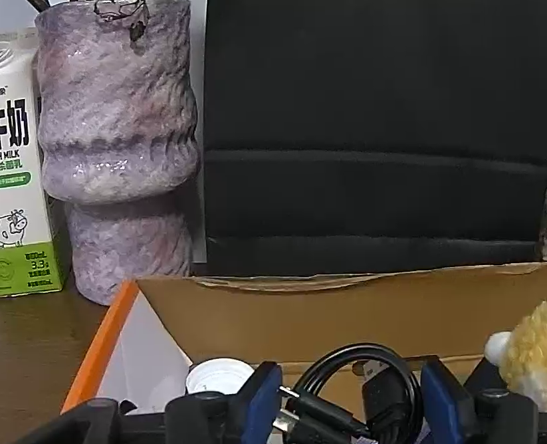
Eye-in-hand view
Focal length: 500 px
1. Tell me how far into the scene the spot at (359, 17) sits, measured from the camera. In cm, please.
about 32.1 cm
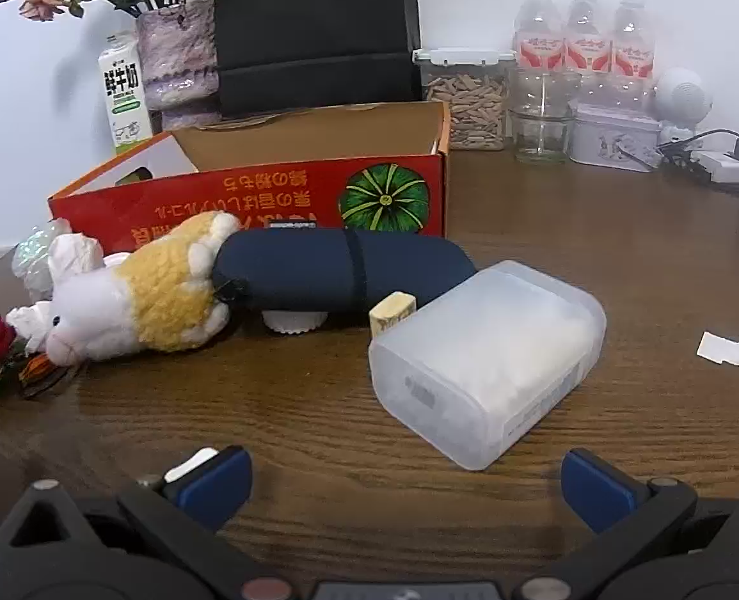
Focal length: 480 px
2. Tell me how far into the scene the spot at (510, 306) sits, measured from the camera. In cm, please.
about 19.6 cm
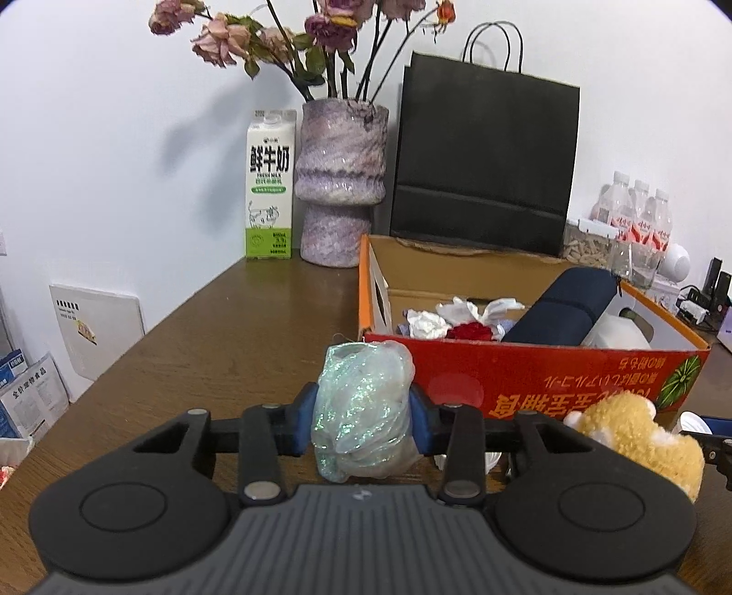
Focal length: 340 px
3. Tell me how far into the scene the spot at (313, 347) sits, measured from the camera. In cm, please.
about 30.3 cm
